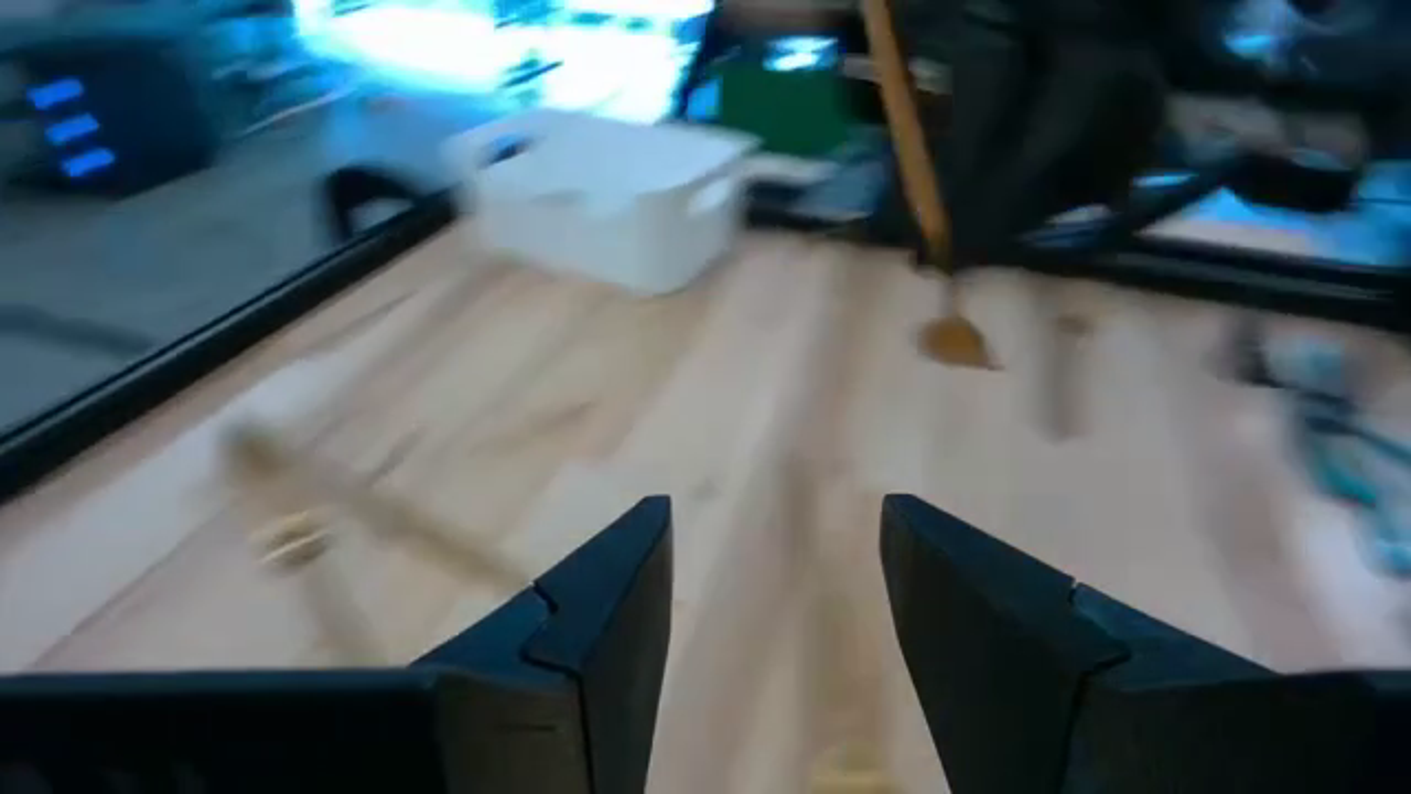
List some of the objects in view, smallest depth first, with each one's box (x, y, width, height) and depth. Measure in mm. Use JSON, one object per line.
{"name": "white plastic bin", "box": [445, 110, 313, 186], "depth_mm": 465}
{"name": "black electronic device", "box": [4, 15, 216, 183], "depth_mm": 2606}

